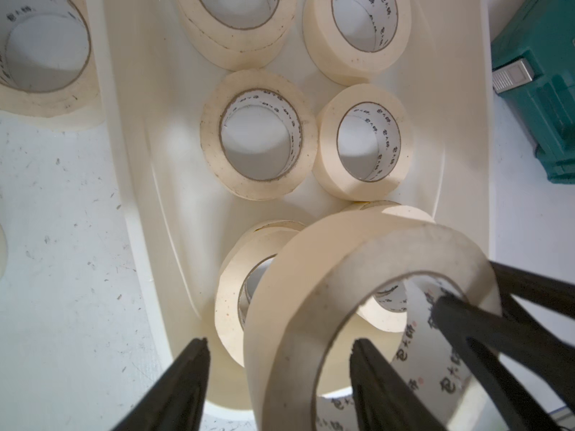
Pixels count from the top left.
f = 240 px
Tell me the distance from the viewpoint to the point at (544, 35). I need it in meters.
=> approximately 0.307 m
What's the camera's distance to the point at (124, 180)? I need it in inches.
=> approximately 5.9 in
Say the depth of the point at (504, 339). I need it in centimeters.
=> approximately 8.7 cm
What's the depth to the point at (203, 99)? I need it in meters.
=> approximately 0.243 m
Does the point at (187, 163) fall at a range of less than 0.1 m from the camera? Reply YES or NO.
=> NO
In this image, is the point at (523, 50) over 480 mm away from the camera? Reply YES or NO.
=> NO
